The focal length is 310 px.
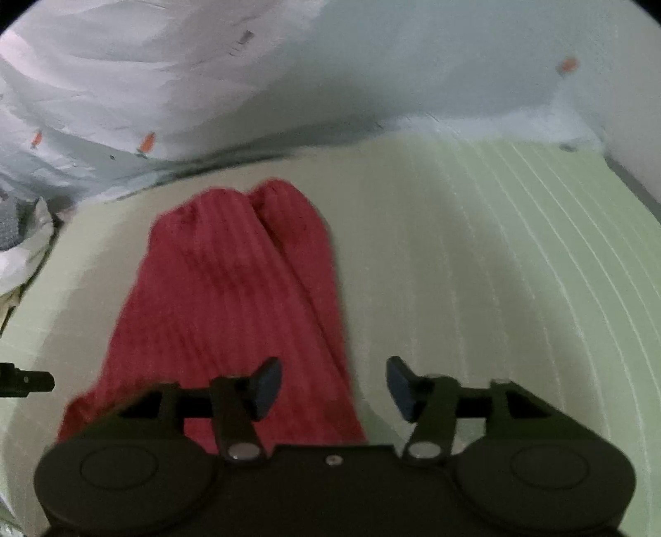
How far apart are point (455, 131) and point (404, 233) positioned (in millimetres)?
296

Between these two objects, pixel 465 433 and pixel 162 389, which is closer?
pixel 162 389

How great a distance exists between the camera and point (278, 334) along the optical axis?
0.840ft

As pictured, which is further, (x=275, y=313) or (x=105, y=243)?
(x=105, y=243)

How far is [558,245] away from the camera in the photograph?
277mm

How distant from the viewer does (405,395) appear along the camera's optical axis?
0.094 metres

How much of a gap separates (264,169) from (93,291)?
0.346 meters

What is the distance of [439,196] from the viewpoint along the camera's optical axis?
1.181 ft

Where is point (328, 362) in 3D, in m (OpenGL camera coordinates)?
(-0.009, -0.057, -0.233)

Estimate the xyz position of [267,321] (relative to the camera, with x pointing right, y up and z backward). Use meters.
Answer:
(-0.064, -0.029, -0.266)

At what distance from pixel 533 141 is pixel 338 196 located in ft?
1.294

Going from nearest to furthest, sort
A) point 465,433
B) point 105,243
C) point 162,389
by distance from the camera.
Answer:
point 162,389
point 465,433
point 105,243

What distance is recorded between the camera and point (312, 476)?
49 mm

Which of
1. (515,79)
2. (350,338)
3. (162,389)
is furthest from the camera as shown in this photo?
(515,79)

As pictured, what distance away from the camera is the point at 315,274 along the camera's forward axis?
11.47 inches

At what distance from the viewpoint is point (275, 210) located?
14.02 inches

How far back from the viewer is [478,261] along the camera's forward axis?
28.2 cm

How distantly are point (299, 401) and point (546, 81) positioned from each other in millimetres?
638

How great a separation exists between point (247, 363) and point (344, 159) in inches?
14.16

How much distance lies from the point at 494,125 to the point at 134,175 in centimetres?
75.3

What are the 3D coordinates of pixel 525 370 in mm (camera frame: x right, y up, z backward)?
(144, -64, -202)

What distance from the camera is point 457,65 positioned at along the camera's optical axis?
1.240 feet

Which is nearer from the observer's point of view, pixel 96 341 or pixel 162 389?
pixel 162 389
